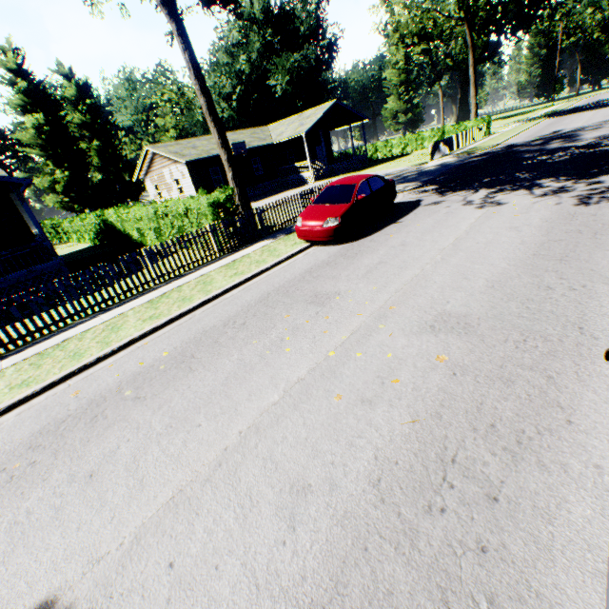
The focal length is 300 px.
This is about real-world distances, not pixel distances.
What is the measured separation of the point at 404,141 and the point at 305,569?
4248 cm

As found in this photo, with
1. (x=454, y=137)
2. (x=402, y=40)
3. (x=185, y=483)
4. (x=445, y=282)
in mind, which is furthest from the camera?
(x=402, y=40)

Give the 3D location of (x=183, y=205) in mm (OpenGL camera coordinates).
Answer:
(-5170, 4238, -12977)

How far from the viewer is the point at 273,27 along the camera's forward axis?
134 feet

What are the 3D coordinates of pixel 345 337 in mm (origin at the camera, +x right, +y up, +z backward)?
(689, -547, -5070)

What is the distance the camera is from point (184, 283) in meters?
9.70

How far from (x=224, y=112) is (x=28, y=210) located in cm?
4282

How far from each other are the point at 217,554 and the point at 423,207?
11906mm

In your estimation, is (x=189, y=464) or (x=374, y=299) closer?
(x=189, y=464)

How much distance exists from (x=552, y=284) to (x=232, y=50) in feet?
186

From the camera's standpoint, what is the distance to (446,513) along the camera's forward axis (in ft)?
8.20

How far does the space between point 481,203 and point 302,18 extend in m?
46.4

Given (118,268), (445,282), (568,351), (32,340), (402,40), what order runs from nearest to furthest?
(568,351), (445,282), (32,340), (118,268), (402,40)

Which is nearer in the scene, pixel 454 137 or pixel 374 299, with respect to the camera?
pixel 374 299

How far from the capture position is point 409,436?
3189 mm

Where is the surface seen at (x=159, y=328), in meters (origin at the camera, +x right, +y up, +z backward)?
(-3.42, -0.57, -7.17)

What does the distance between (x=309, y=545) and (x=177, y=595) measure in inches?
43.5

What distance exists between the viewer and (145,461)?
3.71 meters

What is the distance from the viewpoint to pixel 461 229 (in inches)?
332

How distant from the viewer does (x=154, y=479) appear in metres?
3.45

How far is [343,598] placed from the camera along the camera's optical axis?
218 cm

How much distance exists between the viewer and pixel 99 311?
9.09 m

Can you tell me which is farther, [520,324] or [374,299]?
[374,299]
